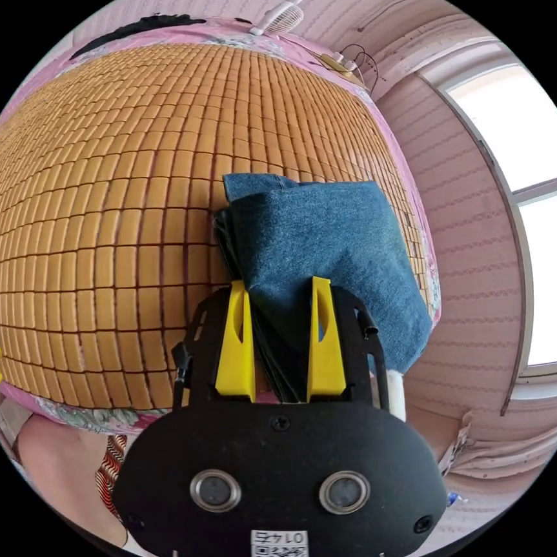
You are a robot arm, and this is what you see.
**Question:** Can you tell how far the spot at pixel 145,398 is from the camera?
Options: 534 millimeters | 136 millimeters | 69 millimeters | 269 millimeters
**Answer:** 136 millimeters

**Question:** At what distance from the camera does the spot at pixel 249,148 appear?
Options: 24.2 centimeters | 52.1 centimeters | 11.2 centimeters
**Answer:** 24.2 centimeters

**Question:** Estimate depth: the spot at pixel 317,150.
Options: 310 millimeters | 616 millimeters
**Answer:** 310 millimeters

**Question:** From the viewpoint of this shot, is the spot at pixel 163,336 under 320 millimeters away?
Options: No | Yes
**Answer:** Yes

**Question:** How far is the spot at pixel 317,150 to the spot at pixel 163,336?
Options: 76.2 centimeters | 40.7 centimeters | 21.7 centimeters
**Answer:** 40.7 centimeters

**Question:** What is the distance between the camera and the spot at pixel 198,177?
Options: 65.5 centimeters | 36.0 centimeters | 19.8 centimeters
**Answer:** 19.8 centimeters

